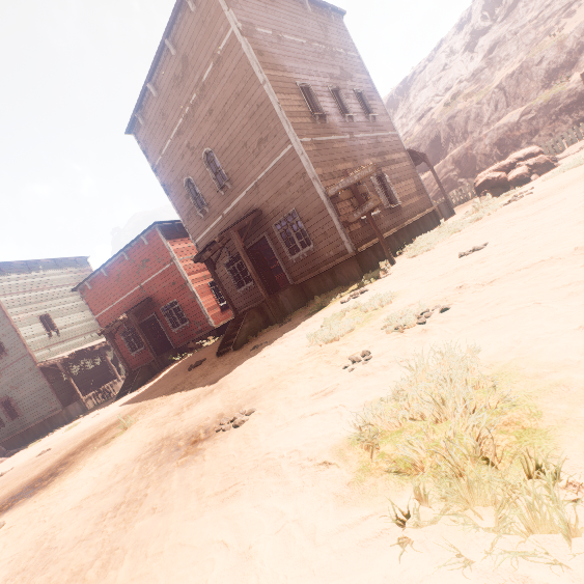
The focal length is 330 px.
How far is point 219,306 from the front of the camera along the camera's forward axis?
1883 centimetres

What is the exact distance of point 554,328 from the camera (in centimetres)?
236

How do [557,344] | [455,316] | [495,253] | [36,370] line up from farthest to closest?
[36,370]
[495,253]
[455,316]
[557,344]

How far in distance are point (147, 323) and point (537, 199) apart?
19615mm

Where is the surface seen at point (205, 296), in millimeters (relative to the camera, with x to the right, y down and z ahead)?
(-4698, 264, 18325)

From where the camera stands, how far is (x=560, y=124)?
750 inches

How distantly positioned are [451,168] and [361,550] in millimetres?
28170

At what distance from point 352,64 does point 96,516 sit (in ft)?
59.0

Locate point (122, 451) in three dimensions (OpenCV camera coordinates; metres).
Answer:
(-2.85, 2.70, 5.60)

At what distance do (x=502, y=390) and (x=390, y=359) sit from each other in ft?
4.69

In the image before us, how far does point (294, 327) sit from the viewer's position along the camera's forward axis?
30.0ft

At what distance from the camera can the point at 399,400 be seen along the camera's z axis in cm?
232

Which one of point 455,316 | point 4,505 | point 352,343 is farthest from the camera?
point 4,505

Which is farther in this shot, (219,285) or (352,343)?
(219,285)

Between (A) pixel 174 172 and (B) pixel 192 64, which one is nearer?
(B) pixel 192 64

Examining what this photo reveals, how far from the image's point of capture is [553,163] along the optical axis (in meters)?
13.2

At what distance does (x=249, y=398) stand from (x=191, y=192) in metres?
12.9

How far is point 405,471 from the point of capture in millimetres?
1775

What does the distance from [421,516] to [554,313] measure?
2.03 m

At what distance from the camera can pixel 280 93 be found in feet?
36.5

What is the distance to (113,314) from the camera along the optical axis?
20.5 meters

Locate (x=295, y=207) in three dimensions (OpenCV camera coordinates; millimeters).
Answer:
(120, -2949, 11853)

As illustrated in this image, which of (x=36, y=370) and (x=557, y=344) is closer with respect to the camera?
(x=557, y=344)
